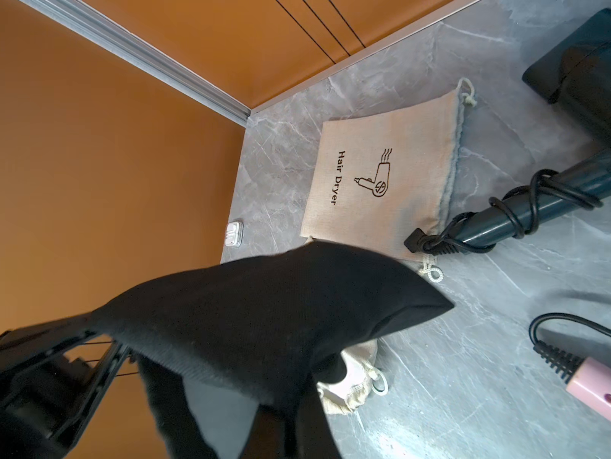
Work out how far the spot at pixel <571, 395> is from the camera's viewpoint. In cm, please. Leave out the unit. 24.2
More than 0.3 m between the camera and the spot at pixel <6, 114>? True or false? True.
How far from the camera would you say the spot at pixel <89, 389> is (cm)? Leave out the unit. 15.1
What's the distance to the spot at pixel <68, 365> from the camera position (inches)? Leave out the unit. 6.3
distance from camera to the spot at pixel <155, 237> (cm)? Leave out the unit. 62.5
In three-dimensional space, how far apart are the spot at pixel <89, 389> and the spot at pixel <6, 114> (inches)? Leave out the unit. 23.0
